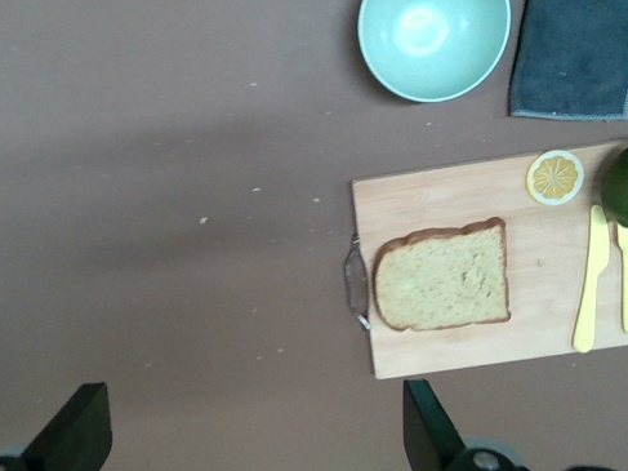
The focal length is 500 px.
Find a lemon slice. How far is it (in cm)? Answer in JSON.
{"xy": [555, 176], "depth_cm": 51.3}
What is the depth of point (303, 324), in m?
0.57
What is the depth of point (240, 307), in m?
0.57
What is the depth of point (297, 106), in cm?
50.8
